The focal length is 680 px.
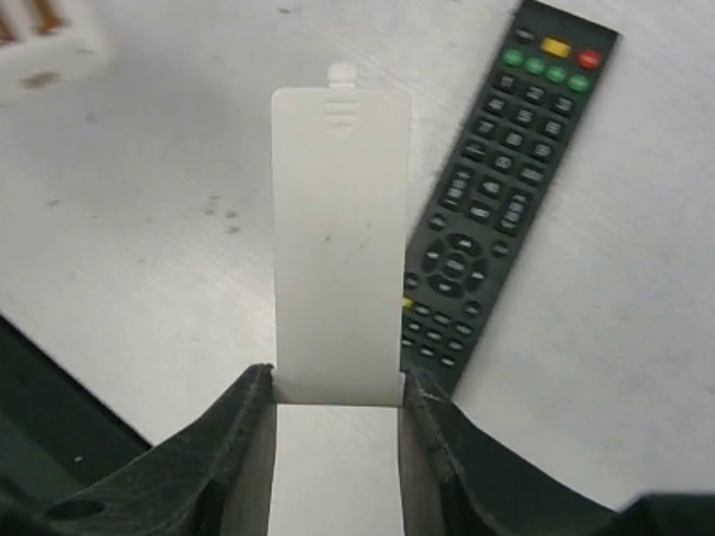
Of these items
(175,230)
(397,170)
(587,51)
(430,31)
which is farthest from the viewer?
(175,230)

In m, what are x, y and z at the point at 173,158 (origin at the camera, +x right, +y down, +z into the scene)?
(-0.092, -0.055, 0.342)

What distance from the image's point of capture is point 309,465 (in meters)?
0.330

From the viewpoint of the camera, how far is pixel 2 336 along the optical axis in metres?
0.359

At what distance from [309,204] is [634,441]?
0.794ft

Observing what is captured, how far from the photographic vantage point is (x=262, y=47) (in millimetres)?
334

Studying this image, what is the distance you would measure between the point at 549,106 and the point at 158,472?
25.2 centimetres

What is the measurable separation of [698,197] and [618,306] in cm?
5.8

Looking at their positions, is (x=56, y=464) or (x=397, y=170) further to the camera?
(x=56, y=464)

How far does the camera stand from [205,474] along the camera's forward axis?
0.084 m

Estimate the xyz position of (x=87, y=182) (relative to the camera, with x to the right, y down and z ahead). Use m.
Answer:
(-0.139, -0.044, 0.350)

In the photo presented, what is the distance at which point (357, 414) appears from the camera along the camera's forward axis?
32.6 cm

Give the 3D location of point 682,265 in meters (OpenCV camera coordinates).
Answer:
(0.143, -0.001, 0.300)

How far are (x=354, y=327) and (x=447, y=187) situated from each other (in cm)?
17.9

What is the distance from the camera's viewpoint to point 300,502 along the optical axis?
33.1cm

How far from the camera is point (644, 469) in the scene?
0.993ft

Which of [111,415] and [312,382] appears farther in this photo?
[111,415]

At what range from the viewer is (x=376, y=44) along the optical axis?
0.324 metres

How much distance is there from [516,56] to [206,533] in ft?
0.892

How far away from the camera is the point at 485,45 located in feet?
1.034

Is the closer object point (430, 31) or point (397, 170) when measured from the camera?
point (397, 170)

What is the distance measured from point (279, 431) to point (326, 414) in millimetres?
26

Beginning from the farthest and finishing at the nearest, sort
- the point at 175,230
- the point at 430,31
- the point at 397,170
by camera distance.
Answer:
the point at 175,230 → the point at 430,31 → the point at 397,170
